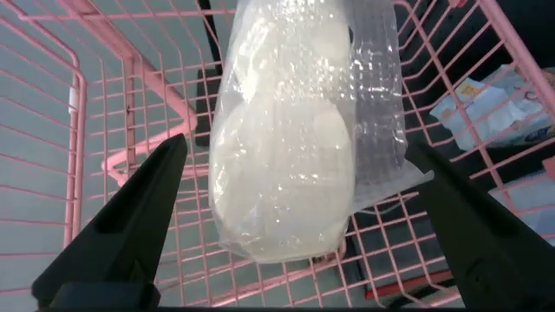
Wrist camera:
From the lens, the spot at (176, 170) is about 11.5cm away.
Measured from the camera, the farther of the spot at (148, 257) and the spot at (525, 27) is the spot at (525, 27).
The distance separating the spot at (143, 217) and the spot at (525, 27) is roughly 52.8cm.
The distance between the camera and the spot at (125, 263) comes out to 7.5cm.
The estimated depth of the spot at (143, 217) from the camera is 8.5cm.
